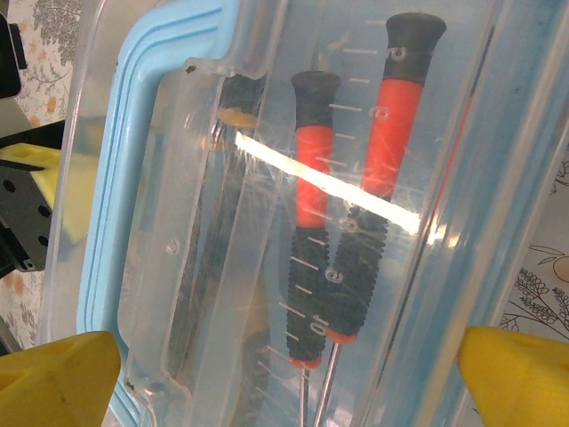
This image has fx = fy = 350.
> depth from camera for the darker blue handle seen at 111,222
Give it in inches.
4.8 in
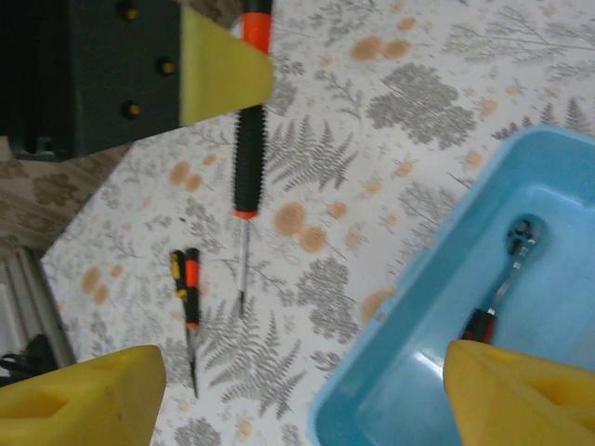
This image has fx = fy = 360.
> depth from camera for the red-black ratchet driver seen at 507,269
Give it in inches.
10.8 in
